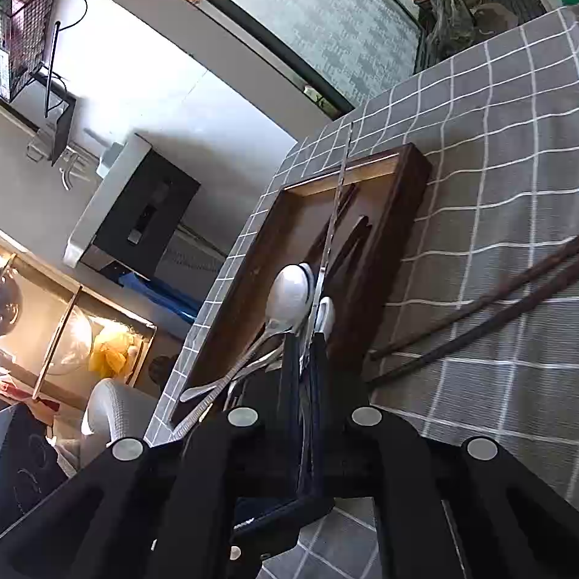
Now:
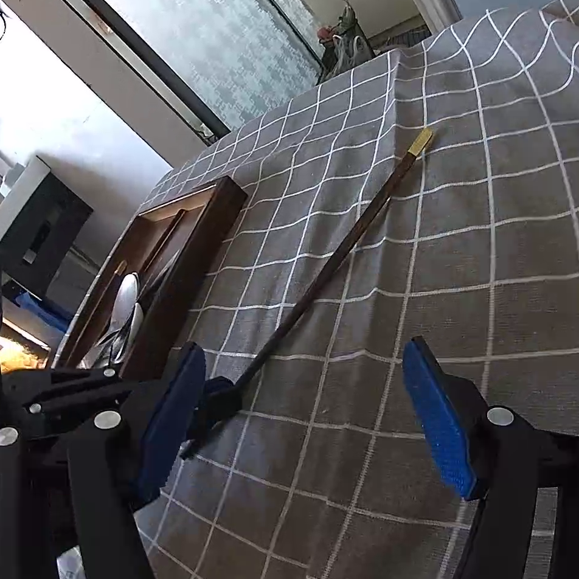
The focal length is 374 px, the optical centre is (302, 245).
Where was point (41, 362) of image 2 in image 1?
[146, 342]
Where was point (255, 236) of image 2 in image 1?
[460, 214]
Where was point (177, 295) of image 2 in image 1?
[374, 288]
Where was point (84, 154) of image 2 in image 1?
[188, 127]
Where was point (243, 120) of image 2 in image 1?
[356, 84]
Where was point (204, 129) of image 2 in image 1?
[314, 95]
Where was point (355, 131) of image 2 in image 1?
[553, 95]
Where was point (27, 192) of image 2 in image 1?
[127, 171]
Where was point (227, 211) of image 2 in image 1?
[416, 184]
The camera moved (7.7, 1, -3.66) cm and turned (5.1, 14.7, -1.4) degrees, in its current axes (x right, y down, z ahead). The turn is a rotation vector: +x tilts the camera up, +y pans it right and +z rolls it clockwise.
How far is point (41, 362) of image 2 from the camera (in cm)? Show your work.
Same point in image 1: (146, 342)
Lens distortion: too large to triangulate
Estimated depth: about 103.6 cm
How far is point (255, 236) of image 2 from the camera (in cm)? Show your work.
Same point in image 1: (460, 214)
Lens distortion: too large to triangulate
Estimated depth: about 27.8 cm
